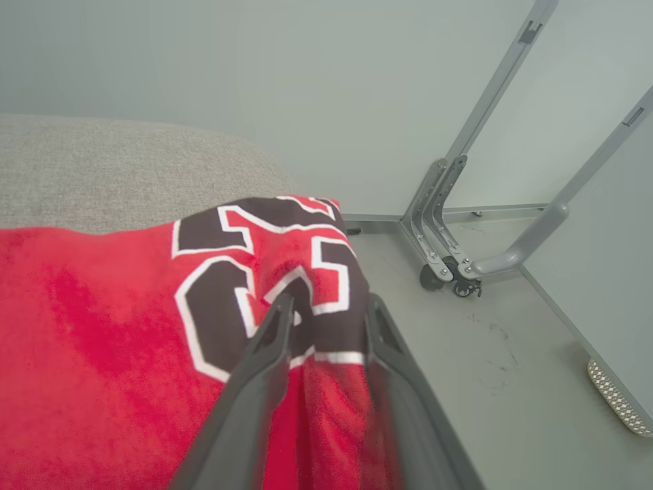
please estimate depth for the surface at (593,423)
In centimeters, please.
about 64.3cm
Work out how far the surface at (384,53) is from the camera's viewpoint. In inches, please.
about 22.2in
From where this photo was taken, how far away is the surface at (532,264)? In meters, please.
about 0.661m
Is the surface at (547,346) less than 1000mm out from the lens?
yes
